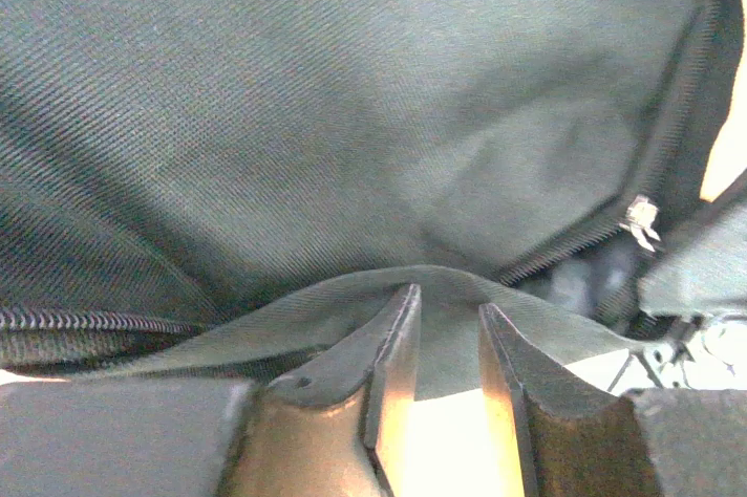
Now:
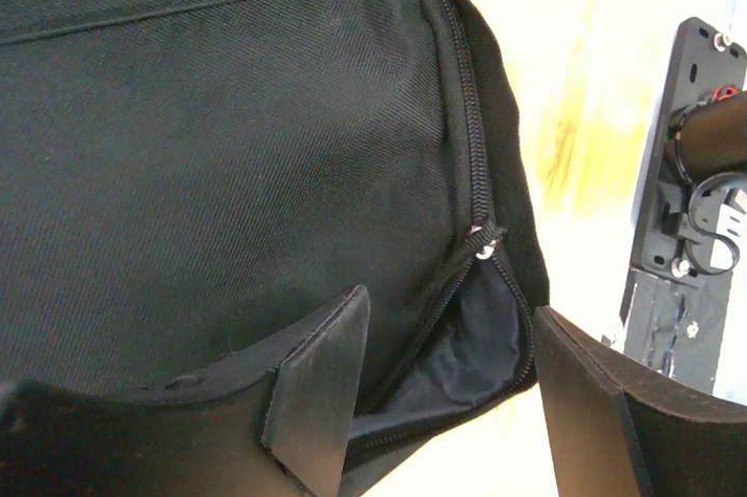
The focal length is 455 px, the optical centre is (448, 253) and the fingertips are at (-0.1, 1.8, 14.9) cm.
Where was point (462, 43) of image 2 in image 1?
[716, 13]
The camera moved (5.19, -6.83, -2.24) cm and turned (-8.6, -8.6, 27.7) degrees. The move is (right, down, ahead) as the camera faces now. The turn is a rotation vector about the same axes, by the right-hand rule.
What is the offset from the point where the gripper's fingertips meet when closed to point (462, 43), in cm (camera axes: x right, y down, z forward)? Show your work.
Same point in image 1: (716, 13)
Lens distortion: small
With the camera's turn undone = (716, 13) rotated by (8.6, 8.6, -27.7) degrees = (657, -252)
Shift in y = -252 − 43 = -295 px
Pixels from centre = -252 − 253 = -505 px
Depth = (focal length × move down − pixels from centre × move ahead) ÷ shift = (455 × (-6.83) − (-505) × (-2.24)) ÷ (-295) = (-3107.65 − 1131.2) ÷ (-295) = -4238.85 ÷ (-295) = 14.4 cm
Right of the camera = (x − centre x) × depth ÷ focal length = (462 − 448) × 14.4 ÷ 455 = 0.4 cm
Down from the camera = (y − centre y) × depth ÷ focal length = (43 − 253) × 14.4 ÷ 455 = -6.6 cm
Offset = (right, down, depth) − fingertips = (0.4, -6.6, 14.4) − (-0.1, 1.8, 14.9) = (0.5, -8.4, -0.5) cm
Is that point where the fingertips would close? no
